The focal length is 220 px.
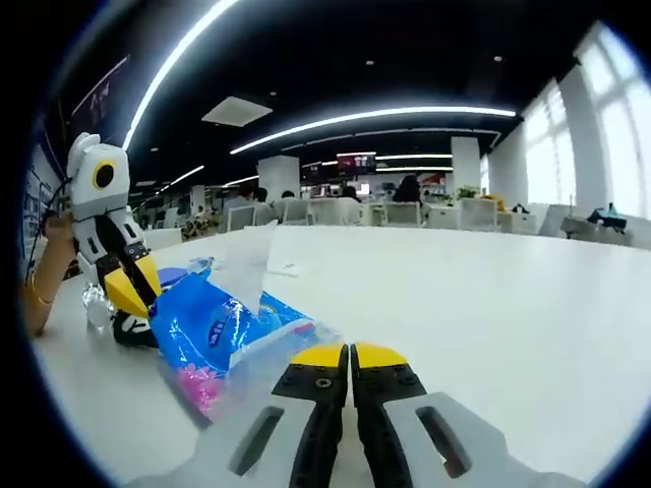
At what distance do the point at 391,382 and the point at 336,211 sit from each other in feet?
8.50

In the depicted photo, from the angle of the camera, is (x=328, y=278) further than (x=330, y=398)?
Yes

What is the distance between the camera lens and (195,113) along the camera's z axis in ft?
8.26

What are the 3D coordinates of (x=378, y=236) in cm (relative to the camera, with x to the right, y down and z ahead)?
(12.3, -3.5, 72.2)

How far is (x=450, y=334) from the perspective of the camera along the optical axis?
6.88 inches

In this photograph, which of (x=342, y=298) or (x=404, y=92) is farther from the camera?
(x=404, y=92)

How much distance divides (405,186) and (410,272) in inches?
100.47

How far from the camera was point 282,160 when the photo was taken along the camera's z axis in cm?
440.6

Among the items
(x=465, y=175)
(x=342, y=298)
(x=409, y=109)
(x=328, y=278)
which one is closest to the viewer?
(x=342, y=298)

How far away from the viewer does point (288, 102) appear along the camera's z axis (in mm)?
2938

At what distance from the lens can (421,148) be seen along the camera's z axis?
4.44 m

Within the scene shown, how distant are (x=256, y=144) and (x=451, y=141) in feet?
14.31

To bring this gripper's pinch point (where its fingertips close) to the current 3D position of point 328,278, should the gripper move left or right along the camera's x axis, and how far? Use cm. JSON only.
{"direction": "left", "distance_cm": 3.4}

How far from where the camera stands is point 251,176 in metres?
4.64

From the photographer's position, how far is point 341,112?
3461 mm

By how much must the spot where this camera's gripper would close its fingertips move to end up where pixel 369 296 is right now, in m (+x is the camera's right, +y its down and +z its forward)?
(0.024, 0.009, 0.146)

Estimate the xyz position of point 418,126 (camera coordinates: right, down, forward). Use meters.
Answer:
(1.642, -2.594, 3.941)

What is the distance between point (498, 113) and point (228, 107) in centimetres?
438.3

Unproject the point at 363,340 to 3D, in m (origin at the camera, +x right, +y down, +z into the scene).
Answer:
(0.019, 0.085, 0.183)

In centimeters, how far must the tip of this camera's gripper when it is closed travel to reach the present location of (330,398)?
6.5

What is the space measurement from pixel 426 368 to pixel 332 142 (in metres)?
5.01

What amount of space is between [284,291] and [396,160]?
185.61 inches

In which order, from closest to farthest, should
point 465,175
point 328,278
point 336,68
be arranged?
point 328,278, point 336,68, point 465,175

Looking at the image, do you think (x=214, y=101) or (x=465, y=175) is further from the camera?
(x=465, y=175)

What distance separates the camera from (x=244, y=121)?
314.3cm

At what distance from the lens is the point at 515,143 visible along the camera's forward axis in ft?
8.20

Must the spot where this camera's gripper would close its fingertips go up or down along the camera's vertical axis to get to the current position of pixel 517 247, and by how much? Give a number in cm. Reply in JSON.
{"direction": "up", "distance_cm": 5.3}
